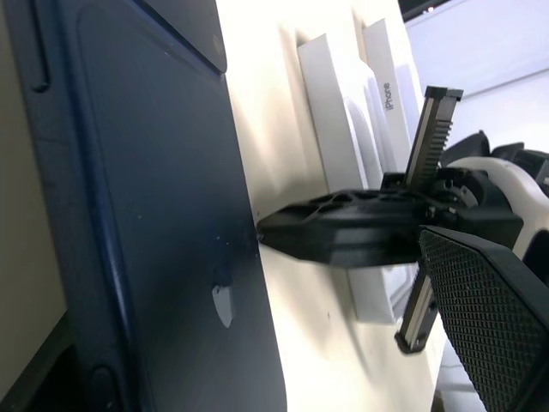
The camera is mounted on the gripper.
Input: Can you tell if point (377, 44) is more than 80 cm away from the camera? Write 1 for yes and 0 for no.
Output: 0
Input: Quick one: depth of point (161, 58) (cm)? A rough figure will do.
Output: 9
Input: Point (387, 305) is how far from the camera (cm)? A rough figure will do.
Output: 21
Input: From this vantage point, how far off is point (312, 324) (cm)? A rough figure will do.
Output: 17
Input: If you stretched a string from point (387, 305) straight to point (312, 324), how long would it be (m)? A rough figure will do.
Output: 0.06
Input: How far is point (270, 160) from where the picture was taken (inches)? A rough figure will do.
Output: 6
